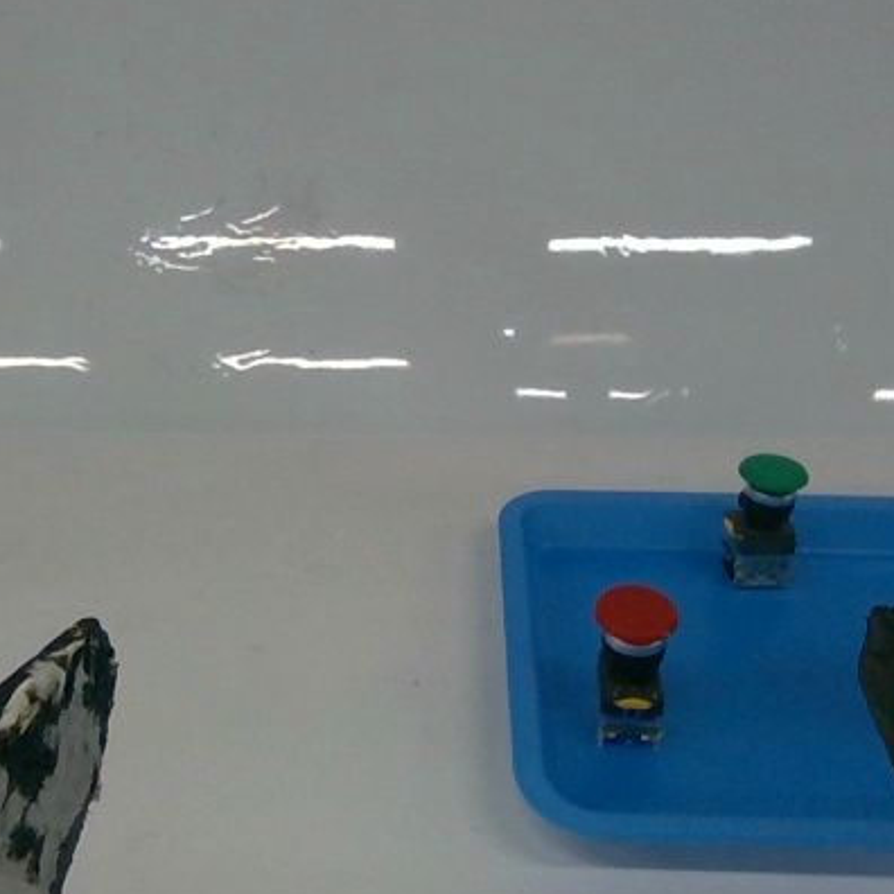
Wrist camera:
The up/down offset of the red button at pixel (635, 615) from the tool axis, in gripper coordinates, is 0.207 meters down.
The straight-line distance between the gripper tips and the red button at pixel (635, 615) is 0.330 meters.
